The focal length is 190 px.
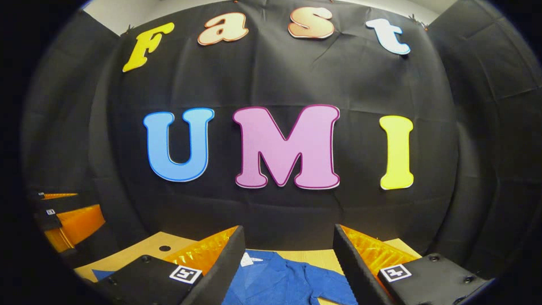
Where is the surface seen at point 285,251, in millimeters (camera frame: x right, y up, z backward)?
(49, -457, -636)

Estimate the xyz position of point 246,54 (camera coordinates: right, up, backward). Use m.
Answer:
(-0.109, 0.446, -0.632)

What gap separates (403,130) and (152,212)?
118.0 centimetres

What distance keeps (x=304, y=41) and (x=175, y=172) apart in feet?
2.614

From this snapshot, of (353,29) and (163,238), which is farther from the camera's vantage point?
(163,238)

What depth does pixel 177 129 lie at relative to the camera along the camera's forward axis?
653 mm

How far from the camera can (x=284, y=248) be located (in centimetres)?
65.2

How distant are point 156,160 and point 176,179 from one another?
0.410ft

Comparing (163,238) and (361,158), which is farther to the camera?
(163,238)

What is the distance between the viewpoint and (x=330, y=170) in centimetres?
58.7

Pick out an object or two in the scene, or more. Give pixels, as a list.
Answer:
- garment [274,304]
- table [149,250]

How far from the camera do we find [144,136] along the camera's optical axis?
25.14 inches

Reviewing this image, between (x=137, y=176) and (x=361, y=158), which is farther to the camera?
(x=137, y=176)

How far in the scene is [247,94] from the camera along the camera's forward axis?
0.635 meters

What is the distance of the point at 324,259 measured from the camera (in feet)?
1.770

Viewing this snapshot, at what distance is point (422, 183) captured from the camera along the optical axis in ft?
1.761

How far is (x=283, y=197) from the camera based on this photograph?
0.629m

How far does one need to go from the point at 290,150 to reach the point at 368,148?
275 millimetres
